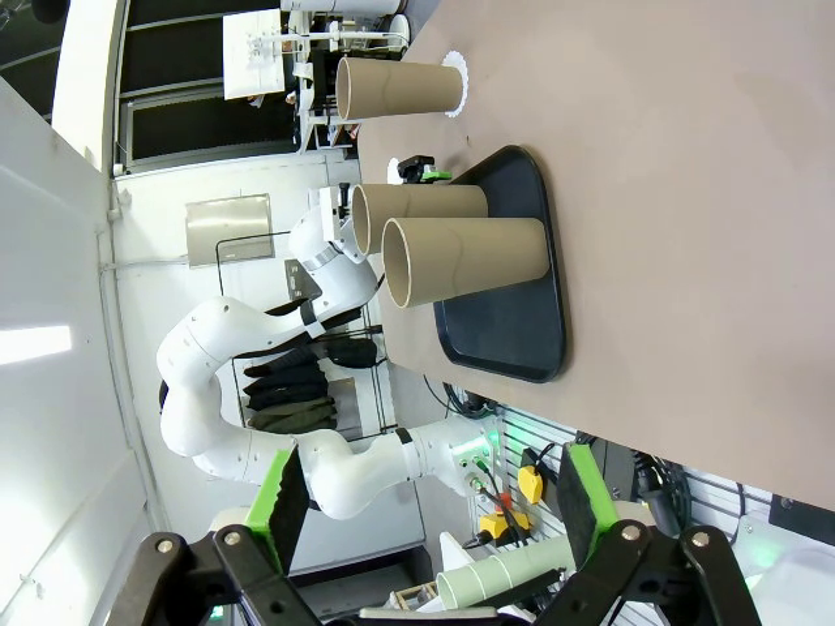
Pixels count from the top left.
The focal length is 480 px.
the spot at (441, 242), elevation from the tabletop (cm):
13
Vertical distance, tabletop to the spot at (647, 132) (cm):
0
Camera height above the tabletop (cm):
29
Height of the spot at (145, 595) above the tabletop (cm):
33
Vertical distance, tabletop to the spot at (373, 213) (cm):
15
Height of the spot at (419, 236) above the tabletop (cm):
15
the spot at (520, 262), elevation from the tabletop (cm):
4
